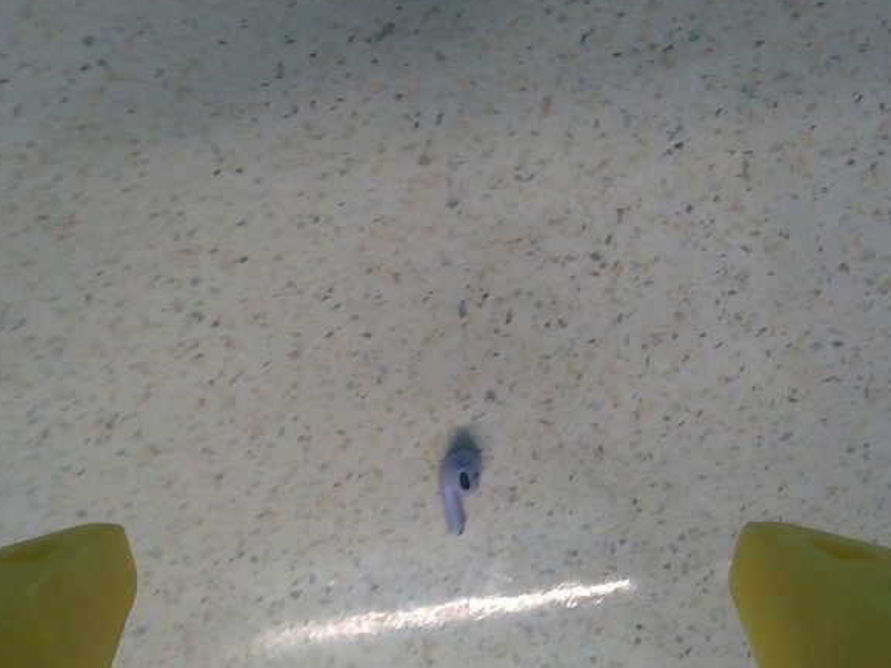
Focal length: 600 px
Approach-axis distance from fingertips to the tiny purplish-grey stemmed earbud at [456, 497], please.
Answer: 9.6 cm
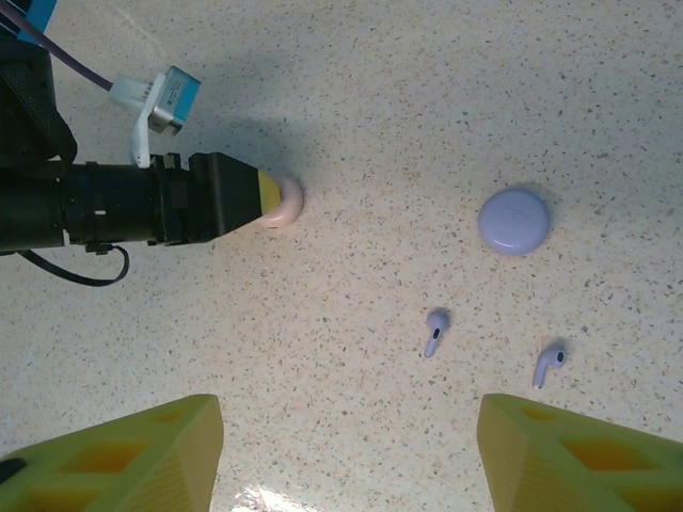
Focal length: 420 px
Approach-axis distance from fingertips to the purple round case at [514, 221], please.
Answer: 20.8 cm
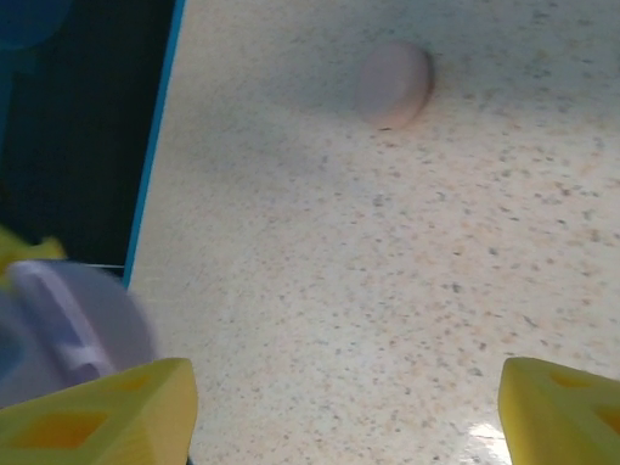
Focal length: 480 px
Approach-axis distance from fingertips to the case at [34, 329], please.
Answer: 1.0 cm
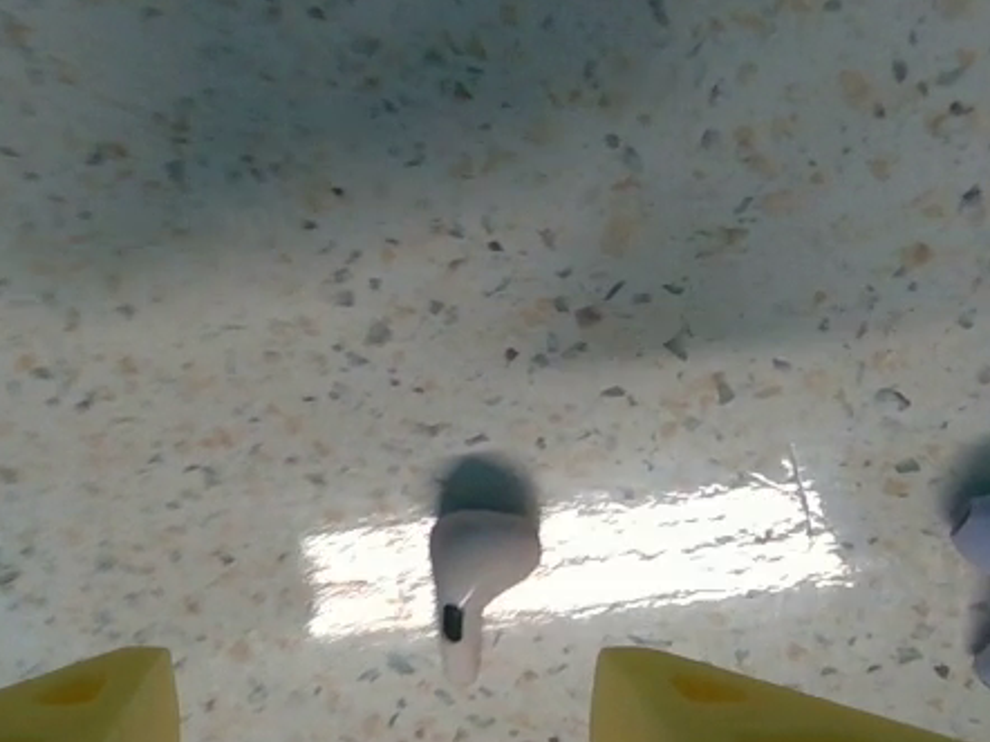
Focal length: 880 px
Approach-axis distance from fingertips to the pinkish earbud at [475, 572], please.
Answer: 2.8 cm
